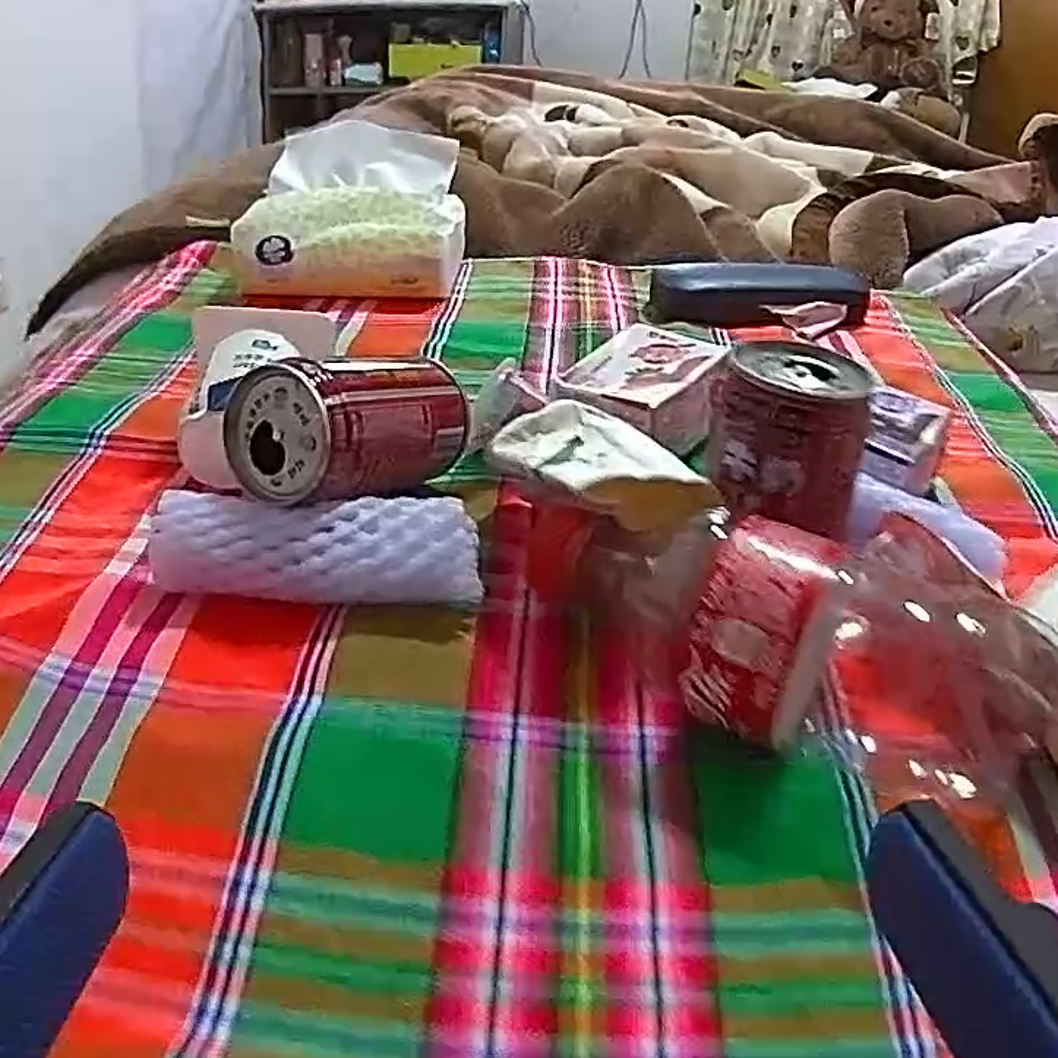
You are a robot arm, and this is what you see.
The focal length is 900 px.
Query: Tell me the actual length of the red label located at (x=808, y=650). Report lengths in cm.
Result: Roughly 6 centimetres at its longest.
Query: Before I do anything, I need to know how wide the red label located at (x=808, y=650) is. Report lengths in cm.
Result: It measures about 4 centimetres.
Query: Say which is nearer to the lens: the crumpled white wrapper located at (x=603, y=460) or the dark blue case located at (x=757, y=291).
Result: I'd say the crumpled white wrapper.
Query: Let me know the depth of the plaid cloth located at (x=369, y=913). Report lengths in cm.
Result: That's 20 centimetres.
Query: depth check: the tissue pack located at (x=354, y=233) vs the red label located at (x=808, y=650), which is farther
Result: The tissue pack is the more distant one.
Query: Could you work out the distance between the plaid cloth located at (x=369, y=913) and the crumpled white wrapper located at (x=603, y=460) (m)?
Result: I'd say 0.15 metres.
